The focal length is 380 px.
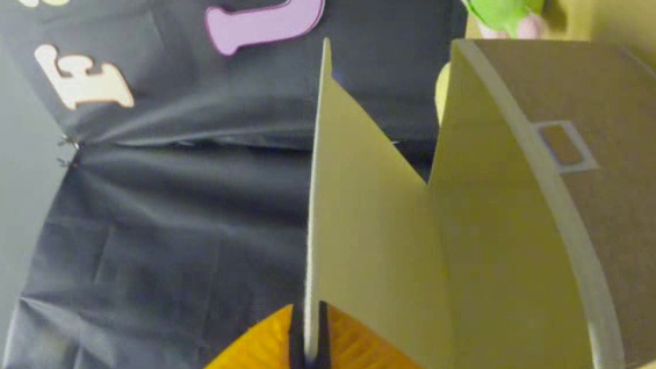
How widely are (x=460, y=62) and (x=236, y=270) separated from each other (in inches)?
30.94

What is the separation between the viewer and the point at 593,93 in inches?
7.57

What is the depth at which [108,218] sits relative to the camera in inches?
40.29

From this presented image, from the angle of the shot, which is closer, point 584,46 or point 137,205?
point 584,46

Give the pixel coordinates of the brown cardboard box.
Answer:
[651,212]

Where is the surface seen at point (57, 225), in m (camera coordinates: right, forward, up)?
(-0.891, 1.029, -0.177)

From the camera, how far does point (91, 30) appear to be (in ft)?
2.677

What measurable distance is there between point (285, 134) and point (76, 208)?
75.7cm

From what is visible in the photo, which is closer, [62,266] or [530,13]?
[530,13]

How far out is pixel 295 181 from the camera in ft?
3.339

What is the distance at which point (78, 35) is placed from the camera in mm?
828

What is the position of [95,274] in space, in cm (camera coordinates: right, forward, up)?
(-65.4, 91.5, -30.8)

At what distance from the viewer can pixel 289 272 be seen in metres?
0.868

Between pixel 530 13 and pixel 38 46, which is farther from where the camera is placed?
pixel 38 46

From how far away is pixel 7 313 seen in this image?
0.973 m

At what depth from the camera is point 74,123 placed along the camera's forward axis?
1.170 meters

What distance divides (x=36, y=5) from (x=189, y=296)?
40.08 inches

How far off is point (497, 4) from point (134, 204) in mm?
1082
